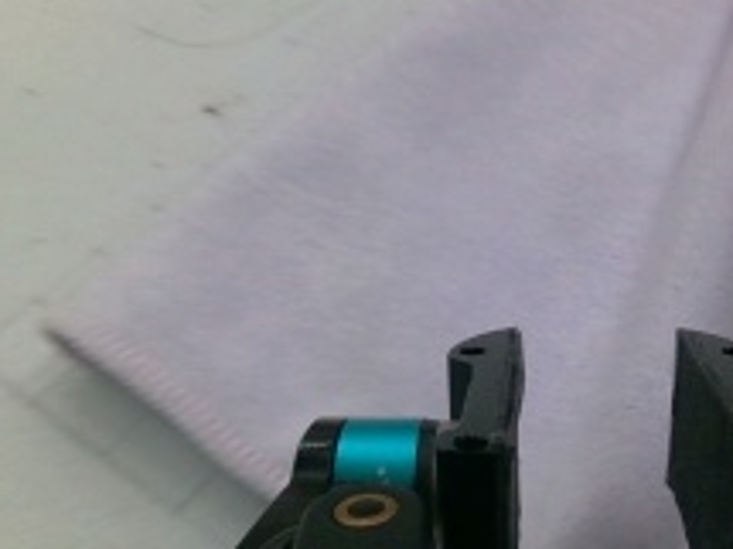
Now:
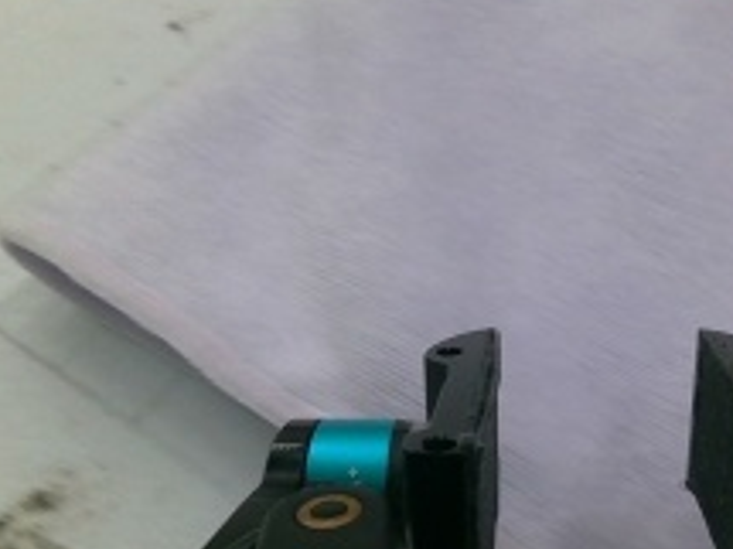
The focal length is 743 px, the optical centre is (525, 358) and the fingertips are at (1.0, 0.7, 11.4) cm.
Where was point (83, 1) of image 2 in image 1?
[123, 82]
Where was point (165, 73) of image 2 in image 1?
[200, 157]
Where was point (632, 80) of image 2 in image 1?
[603, 170]
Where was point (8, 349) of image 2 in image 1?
[55, 433]
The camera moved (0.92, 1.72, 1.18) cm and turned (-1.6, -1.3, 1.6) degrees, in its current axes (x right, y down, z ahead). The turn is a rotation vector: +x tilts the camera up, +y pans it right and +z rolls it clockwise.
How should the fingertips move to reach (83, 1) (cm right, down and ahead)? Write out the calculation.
Same point in image 1: (123, 82)
Lens distortion: small
Without the rotation = (123, 82) rotated by (1.6, 1.3, -1.6) degrees = (133, 73)
Shift in y = 73 - 1 = 72 px
Pixels from centre = 73 - 358 = -285 px
Depth = (focal length * move down - pixels from centre * move ahead) / shift = (743 * 1.72 - (-285) * 1.18) / 72 = (1277.96 - (-336.3)) / 72 = 1614.26 / 72 = 22.4 cm
Right of the camera ≈ -13.5 cm
Down from the camera ≈ -10.9 cm
From the fingertips = (right, down, depth) - fingertips = (-13.5, -10.9, 22.4) - (1.0, 0.7, 11.4) = (-14.5, -11.6, 11.0) cm
Would closing now pinch that exact spot? no
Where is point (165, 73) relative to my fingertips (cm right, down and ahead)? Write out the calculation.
Same point in image 1: (200, 157)
Lens distortion: small
Without the rotation = (200, 157) rotated by (1.6, 1.3, -1.6) degrees = (212, 146)
Shift in y = 146 - 73 = 73 px
Pixels from centre = 146 - 358 = -212 px
Depth = (focal length * move down - pixels from centre * move ahead) / shift = (743 * 1.72 - (-212) * 1.18) / 73 = (1277.96 - (-250.16)) / 73 = 1528.12 / 73 = 20.9 cm
Right of the camera = (x - centre x) * depth / focal length = (165 - 525) * 20.9 / 743 = -10.1 cm
Down from the camera = (y - centre y) * depth / focal length = (73 - 358) * 20.9 / 743 = -8.0 cm
From the fingertips = (right, down, depth) - fingertips = (-10.1, -8.0, 20.9) - (1.0, 0.7, 11.4) = (-11.1, -8.7, 9.5) cm
Would closing now pinch that exact spot? no
